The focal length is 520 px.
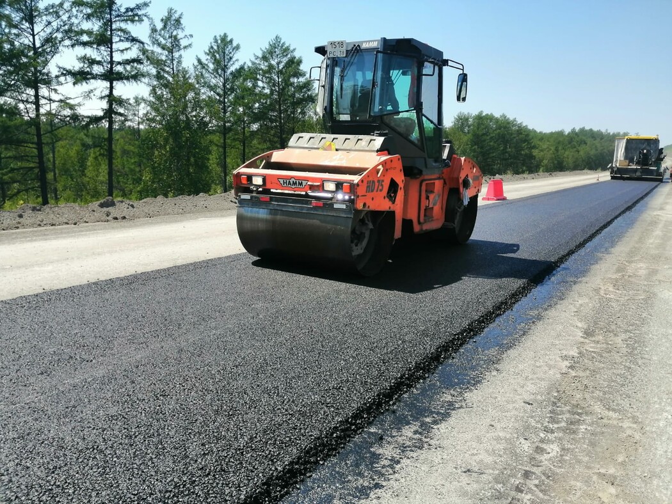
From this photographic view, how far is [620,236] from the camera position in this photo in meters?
9.79

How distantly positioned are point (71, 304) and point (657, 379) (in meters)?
4.74

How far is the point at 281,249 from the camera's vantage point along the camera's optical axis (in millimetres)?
6102

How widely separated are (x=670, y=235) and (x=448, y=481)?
1005cm

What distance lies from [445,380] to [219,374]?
57.9 inches

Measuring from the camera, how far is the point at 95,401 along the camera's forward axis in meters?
2.89

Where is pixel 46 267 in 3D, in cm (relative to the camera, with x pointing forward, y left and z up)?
(624, 349, -18)

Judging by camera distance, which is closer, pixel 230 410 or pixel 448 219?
pixel 230 410

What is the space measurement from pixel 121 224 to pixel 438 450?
9.04 m

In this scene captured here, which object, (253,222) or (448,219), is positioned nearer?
(253,222)

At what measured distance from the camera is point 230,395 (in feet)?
9.91

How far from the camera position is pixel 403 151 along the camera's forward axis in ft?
22.2

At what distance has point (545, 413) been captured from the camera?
3031 millimetres

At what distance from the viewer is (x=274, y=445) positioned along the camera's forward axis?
99.0 inches

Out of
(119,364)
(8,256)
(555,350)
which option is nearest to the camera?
(119,364)

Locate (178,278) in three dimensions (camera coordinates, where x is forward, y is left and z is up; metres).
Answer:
(5.68, 1.73, -0.29)

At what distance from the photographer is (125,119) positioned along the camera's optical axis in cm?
2778

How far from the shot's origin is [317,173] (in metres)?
5.82

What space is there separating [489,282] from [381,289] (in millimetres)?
1373

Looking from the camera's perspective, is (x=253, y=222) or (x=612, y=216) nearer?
(x=253, y=222)

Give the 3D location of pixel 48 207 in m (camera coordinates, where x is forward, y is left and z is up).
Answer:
(11.88, 6.60, 1.02)

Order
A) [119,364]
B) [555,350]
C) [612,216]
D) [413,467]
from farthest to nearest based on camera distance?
[612,216], [555,350], [119,364], [413,467]

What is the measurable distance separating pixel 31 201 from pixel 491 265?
44.6m
